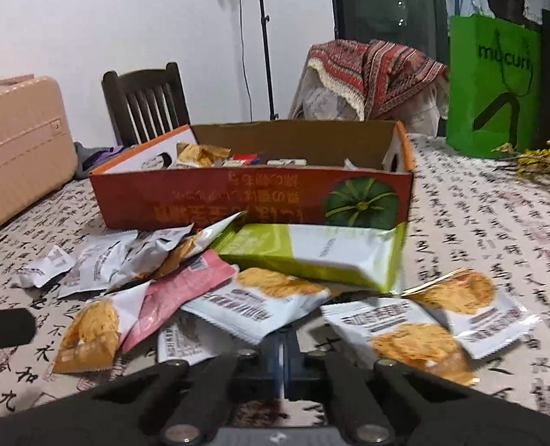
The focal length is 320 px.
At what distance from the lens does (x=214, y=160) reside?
0.358 m

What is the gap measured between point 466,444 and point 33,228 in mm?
548

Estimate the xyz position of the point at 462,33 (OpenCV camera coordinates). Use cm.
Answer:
(33.0, -35.6, 44.0)

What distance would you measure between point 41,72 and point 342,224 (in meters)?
0.846

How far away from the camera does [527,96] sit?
434 millimetres

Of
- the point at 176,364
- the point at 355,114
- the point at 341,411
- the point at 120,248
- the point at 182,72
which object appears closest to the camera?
the point at 341,411

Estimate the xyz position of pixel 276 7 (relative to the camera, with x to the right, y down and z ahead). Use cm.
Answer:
(0.3, -122.4, 153.6)

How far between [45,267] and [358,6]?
208.3 cm

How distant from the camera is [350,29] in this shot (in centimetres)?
169.8

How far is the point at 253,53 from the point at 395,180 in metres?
1.728

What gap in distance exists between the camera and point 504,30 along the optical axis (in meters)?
0.385

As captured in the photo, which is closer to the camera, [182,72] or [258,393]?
[258,393]

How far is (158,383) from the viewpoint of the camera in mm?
72

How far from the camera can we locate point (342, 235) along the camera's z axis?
0.748 feet

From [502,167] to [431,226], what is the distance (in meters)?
0.300

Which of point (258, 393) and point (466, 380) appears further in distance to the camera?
point (466, 380)

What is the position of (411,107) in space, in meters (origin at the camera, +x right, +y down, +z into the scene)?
(0.508, -0.450, 1.098)

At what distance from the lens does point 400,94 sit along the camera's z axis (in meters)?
1.036

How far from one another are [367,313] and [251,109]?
1826 mm

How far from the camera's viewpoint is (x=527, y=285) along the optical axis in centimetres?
20.3

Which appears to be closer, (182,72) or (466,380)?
(466,380)

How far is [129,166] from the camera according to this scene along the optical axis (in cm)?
38.1

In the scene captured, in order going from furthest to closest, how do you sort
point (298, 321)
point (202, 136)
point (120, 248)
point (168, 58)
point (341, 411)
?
point (168, 58), point (202, 136), point (120, 248), point (298, 321), point (341, 411)
